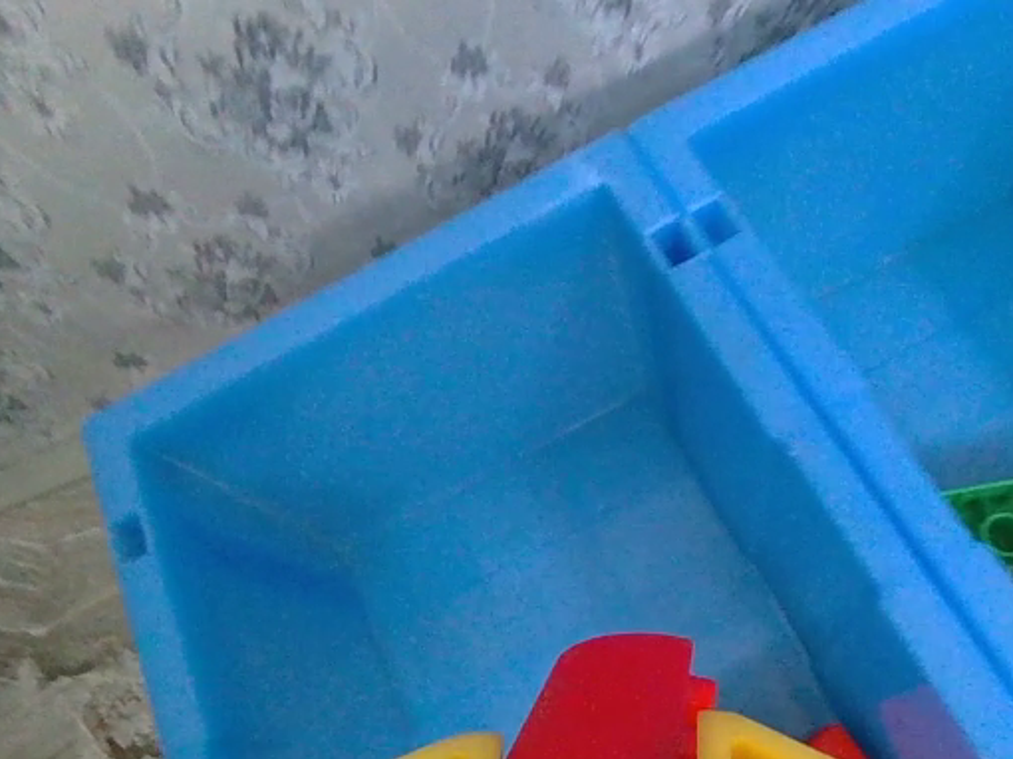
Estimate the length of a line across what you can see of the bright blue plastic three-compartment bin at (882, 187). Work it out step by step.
Actual size ≈ 26.2 cm
Opposite edges: (96, 476), (1002, 476)
Size in the image = 1002 − 96 = 906 px
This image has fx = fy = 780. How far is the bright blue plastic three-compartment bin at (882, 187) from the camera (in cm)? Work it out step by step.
Distance from the camera = focal length × actual size / size in the image = 780 × 26.2 / 906 = 22.6 cm
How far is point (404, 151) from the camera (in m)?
0.27
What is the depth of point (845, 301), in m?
0.28
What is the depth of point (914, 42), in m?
0.19
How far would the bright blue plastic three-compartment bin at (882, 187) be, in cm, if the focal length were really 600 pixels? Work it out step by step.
Distance from the camera = focal length × actual size / size in the image = 600 × 26.2 / 906 = 17.4 cm
